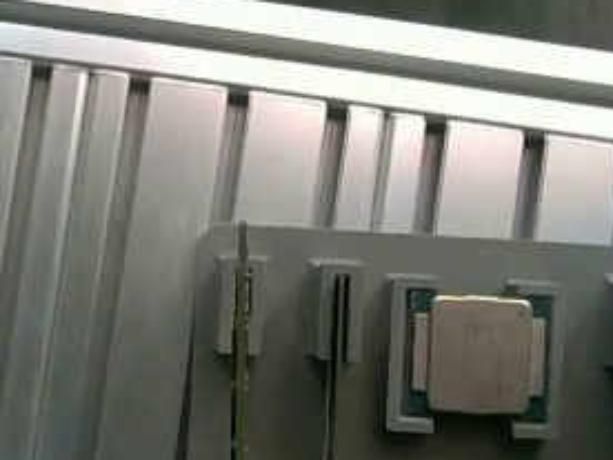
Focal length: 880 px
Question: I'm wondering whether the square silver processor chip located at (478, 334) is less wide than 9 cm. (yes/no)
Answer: Yes.

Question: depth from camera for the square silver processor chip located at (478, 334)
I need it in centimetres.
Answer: Roughly 32.2 cm.

